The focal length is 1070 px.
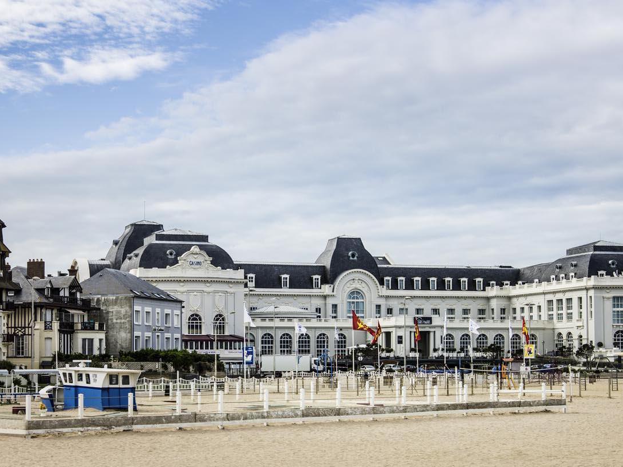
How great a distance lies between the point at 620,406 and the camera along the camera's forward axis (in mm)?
51354

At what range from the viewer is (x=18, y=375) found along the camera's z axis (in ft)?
206

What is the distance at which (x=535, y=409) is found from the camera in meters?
45.6

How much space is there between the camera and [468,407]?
1725 inches

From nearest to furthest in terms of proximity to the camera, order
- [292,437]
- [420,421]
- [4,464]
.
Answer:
[4,464] → [292,437] → [420,421]

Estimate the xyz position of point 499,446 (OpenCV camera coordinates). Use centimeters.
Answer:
(548, 622, 3141)

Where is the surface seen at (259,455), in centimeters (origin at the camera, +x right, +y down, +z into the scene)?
(-140, 597, 2876)

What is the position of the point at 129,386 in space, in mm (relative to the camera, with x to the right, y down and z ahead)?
(-6587, 5539, 38611)

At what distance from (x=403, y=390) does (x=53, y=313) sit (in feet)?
143

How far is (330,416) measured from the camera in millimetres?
39080

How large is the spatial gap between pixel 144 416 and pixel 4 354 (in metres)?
41.5

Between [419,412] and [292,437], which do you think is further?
[419,412]

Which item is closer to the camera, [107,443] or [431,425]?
[107,443]

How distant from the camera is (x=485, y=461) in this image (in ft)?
91.8

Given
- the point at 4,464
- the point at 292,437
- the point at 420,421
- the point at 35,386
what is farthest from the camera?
the point at 35,386

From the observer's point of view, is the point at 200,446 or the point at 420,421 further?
the point at 420,421

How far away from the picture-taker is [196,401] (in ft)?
169

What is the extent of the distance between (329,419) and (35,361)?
4211cm

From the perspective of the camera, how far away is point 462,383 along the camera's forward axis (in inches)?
2761

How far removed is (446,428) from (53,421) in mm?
13367

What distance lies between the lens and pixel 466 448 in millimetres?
30925

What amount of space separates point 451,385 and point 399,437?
41.4m

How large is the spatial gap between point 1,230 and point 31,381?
1705cm
